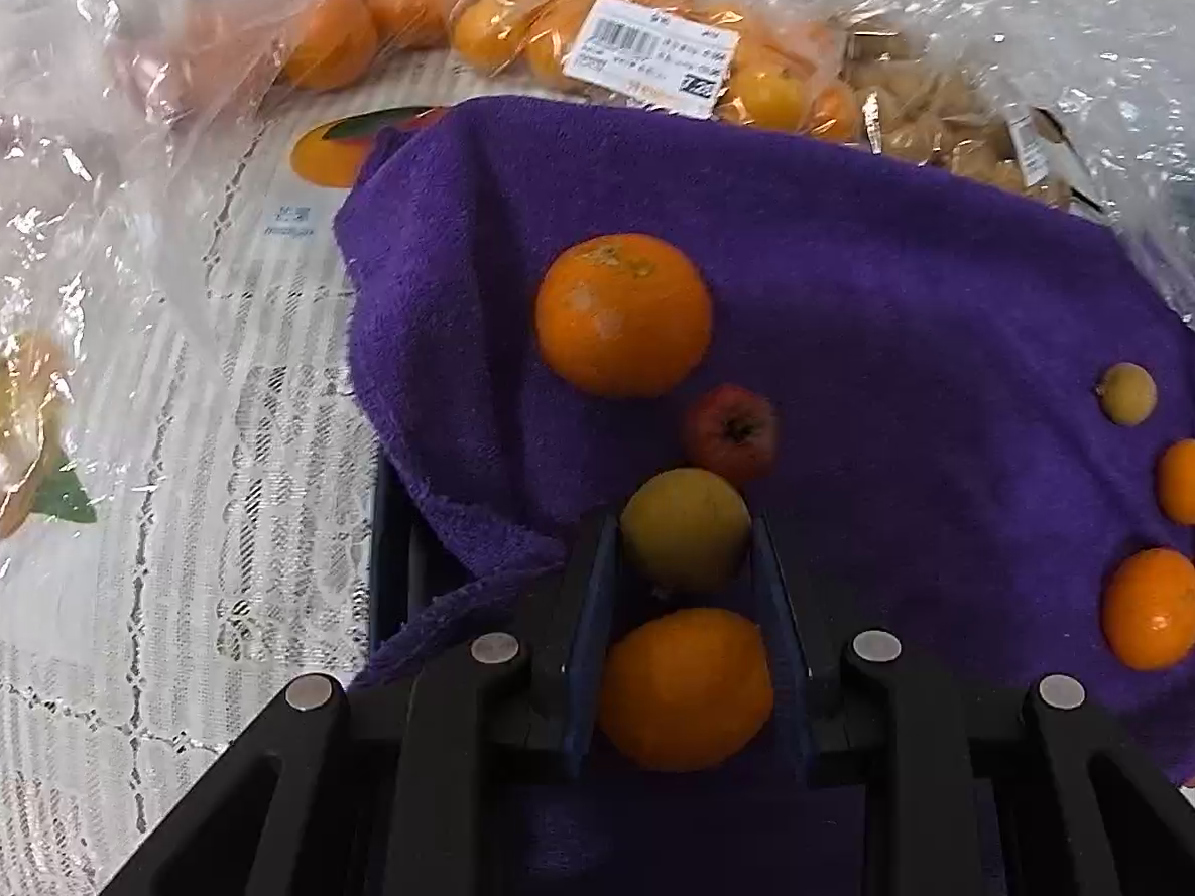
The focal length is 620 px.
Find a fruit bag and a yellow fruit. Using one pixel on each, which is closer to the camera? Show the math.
Fruit bag: at (532, 5), depth ≈ 20.3 cm
Yellow fruit: at (684, 530), depth ≈ 11.7 cm
Comparison: 11.7 < 20.3
Closer to the camera: yellow fruit
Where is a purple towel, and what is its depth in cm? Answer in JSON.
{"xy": [895, 296], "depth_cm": 20.3}
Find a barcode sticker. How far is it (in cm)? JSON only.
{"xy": [654, 55], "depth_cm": 20.8}
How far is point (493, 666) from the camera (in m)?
0.07
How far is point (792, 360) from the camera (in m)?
0.18
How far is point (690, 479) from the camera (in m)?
0.12
